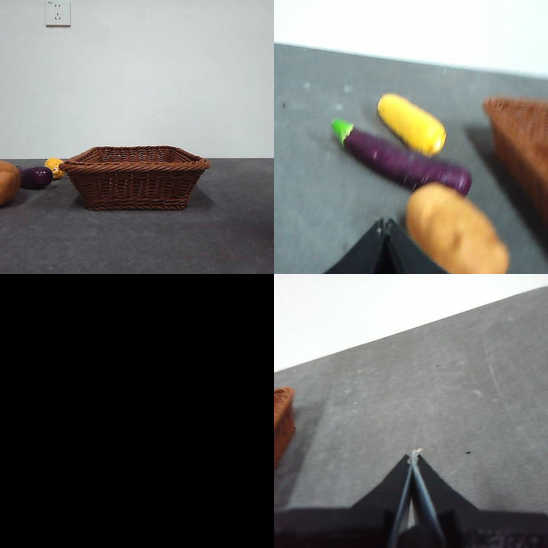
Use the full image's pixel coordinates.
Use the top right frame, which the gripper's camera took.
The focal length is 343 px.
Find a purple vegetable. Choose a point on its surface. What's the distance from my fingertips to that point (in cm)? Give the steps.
Where the fingertips would meet: at (384, 230), depth: about 13.3 cm
Purple vegetable: at (402, 160), depth: about 36.0 cm
Ahead = object depth - fingertip depth = 36.0 - 13.3 = 22.7 cm
Right of the fingertips: about 1.8 cm
Down from the fingertips: about -2.8 cm
Total distance = sqrt(ahead^2 + right^2 + down^2) = sqrt(22.7^2 + 1.8^2 + (-2.8)^2) = 22.9 cm
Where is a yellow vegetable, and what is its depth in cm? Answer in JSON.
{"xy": [411, 123], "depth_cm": 43.3}
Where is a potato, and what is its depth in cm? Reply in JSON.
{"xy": [459, 237], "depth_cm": 24.2}
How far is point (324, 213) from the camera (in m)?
0.314
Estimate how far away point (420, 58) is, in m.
0.759
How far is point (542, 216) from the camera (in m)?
0.362
